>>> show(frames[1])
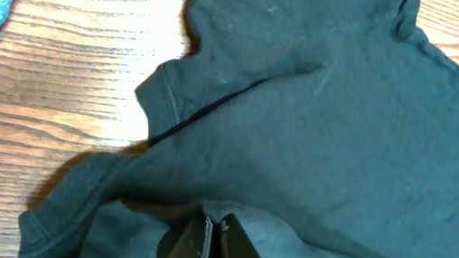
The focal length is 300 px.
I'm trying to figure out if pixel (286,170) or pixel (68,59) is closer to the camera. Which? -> Pixel (68,59) is nearer.
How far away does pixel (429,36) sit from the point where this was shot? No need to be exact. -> It's roughly 11 inches from the lens.
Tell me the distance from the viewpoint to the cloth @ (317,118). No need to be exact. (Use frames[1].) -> 9 inches or so.
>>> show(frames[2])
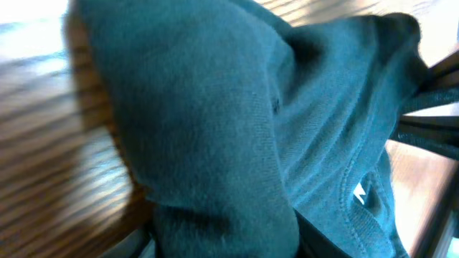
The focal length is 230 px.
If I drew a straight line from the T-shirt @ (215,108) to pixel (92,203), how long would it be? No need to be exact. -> Looks like 2 inches.
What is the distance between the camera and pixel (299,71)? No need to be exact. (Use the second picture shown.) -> It's 4 inches away.
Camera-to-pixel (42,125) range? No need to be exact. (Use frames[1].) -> Close to 7 inches.
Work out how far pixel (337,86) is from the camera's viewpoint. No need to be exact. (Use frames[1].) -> Pixel (337,86) sits about 9 inches away.
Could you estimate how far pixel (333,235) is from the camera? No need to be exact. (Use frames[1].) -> Looks like 10 inches.
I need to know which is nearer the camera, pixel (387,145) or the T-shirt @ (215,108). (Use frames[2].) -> The T-shirt @ (215,108) is nearer the lens.
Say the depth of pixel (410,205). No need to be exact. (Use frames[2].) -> About 11 inches.
